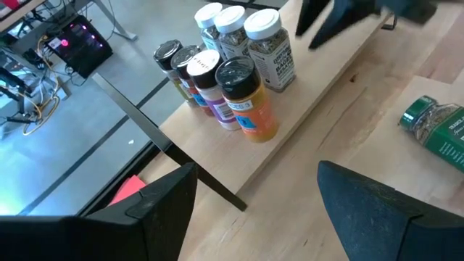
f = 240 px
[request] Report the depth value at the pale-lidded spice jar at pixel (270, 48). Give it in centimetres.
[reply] 28.6cm from the camera.
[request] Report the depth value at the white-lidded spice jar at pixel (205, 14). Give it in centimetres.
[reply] 33.9cm from the camera.
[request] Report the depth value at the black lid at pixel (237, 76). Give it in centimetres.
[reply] 23.5cm from the camera.
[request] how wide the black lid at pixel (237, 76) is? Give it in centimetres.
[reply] Somewhere near 3.8cm.
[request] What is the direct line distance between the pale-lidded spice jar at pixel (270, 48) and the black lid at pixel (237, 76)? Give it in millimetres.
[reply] ~80mm
